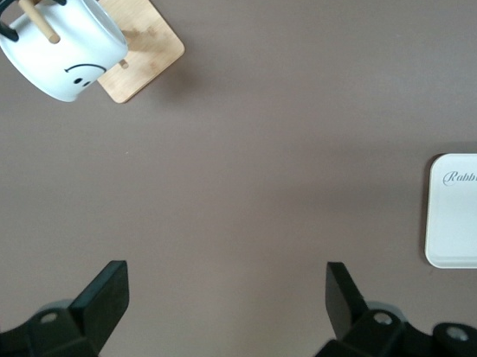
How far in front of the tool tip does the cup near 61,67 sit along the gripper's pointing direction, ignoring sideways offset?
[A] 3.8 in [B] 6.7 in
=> [B]
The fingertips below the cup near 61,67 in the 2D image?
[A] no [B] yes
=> [B]
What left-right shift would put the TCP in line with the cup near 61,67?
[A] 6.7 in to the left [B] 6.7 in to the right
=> [A]
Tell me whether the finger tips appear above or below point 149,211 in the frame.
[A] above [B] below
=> [B]
